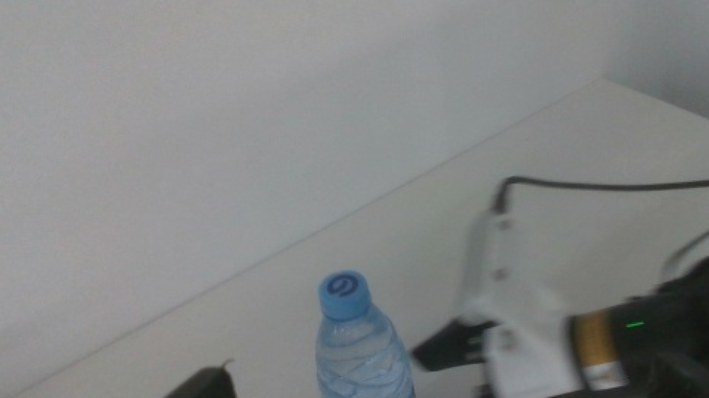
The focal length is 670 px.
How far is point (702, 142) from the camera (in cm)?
76.9
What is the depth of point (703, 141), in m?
0.771
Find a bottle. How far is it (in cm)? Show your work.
Pixel: (364, 378)
Edges: (317, 373), (410, 360)
Size in pixels = √((410 - 317)² + (373 - 360)²) = 94 px
Physical size ≈ 6.5 cm
Distance = focal length × physical size / size in pixels = 670 × 6.5 / 94 = 46.3 cm
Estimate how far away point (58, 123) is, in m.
0.515
